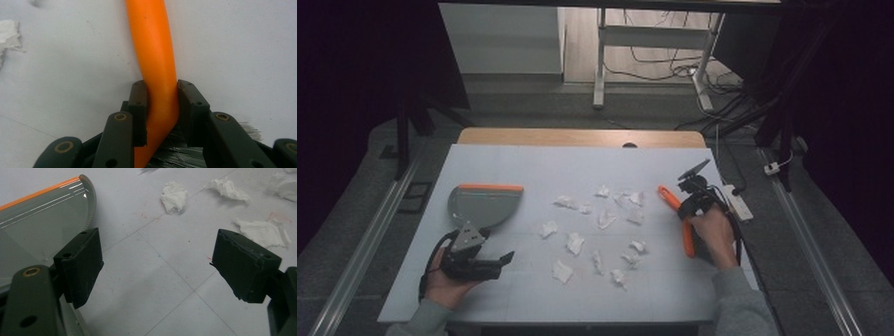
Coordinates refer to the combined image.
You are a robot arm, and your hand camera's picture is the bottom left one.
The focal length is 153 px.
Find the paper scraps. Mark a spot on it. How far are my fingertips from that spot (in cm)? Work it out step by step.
Where the fingertips would meet: pixel (155, 245), depth ≈ 10.8 cm
Paper scraps: pixel (174, 196), depth ≈ 20.2 cm
Ahead = object depth - fingertip depth = 20.2 - 10.8 = 9.4 cm
Right of the fingertips ≈ 3.0 cm
Down from the fingertips ≈ -6.9 cm
Distance = √(ahead² + right² + down²) = √(9.4² + 3.0² + (-6.9)²) = 12.0 cm
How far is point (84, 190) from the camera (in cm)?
21.6
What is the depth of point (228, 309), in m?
0.139
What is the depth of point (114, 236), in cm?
18.1
